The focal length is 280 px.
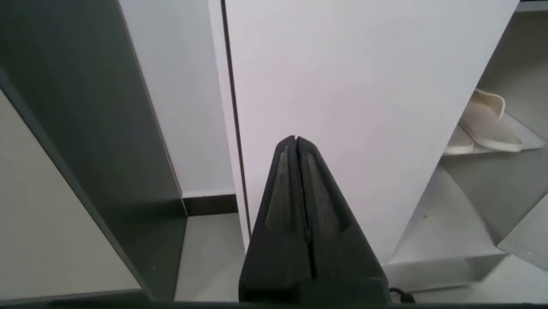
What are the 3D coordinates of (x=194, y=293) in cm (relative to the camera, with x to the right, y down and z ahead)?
(-16.4, 28.1, 57.8)

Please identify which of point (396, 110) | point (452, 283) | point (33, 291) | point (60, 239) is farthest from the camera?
point (452, 283)

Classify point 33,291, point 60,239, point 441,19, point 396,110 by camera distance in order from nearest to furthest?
point 441,19, point 396,110, point 60,239, point 33,291

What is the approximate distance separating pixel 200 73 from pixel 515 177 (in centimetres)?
56.3

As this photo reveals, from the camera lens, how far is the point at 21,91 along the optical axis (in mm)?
238

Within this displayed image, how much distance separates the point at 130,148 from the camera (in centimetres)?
43.0

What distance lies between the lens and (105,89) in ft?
1.205

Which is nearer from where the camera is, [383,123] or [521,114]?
[383,123]

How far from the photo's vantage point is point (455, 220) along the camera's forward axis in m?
0.545

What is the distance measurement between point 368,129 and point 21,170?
354 millimetres

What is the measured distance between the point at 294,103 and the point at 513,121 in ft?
1.366

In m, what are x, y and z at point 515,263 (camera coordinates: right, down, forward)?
(0.539, 0.233, 0.619)

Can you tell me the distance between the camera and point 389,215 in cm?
38.4

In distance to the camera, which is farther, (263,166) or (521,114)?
(521,114)

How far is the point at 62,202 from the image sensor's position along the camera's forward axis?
0.314 m

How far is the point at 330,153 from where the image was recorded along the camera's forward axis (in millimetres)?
304

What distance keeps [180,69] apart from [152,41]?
5.9cm

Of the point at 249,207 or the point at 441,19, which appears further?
the point at 249,207

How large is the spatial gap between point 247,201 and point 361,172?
14.8cm

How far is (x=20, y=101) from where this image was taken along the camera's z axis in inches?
9.40

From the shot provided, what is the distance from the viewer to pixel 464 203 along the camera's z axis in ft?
1.869

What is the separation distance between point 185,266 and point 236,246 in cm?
12.1

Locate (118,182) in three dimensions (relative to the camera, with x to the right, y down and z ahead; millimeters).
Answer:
(-217, 34, 390)
